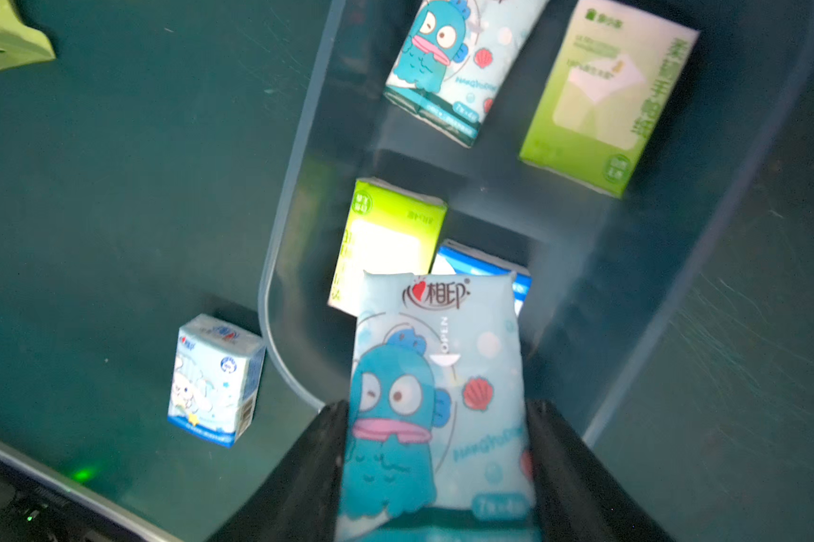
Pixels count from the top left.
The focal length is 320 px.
Based on this photo, what's the distance between the white-and-blue pack seen at [438, 434] and the blue cartoon tissue pack seen at [480, 13]?

16.5cm.

Would the white-and-blue pack seen at [438, 434] make it through a 10cm-wide passage? (Y/N)

Y.

please estimate depth for the blue cartoon tissue pack seen at [480, 13]

15.1cm.

